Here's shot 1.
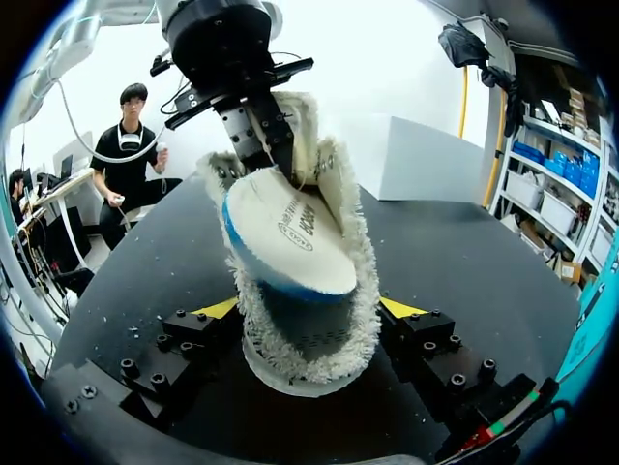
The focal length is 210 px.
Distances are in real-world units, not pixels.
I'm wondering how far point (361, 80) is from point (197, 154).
I get 136.5cm.

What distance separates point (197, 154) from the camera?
Maybe 133.3cm.

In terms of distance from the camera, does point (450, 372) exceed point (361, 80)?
no

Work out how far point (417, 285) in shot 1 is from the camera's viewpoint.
That's 15.8cm.

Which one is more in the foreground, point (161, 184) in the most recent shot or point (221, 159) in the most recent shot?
Going with point (221, 159) in the most recent shot.

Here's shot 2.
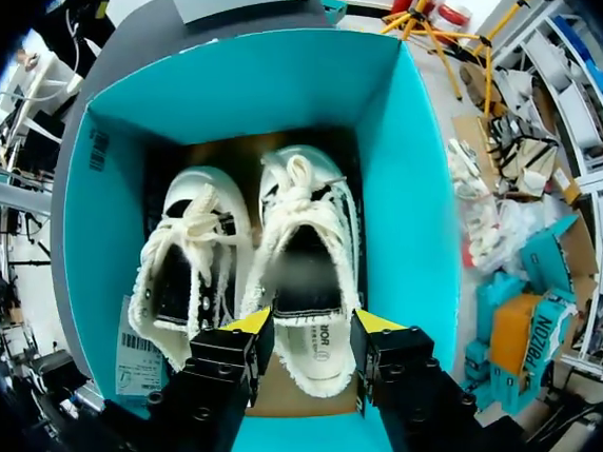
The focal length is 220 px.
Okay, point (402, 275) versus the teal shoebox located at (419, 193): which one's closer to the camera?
The teal shoebox located at (419, 193) is closer to the camera.

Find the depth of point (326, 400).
Approximately 23.1cm.

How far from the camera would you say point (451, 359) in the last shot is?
It's about 9.5cm away.

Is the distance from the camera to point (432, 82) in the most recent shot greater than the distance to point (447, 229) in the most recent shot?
yes

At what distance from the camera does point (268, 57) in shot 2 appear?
13.5cm, roughly.

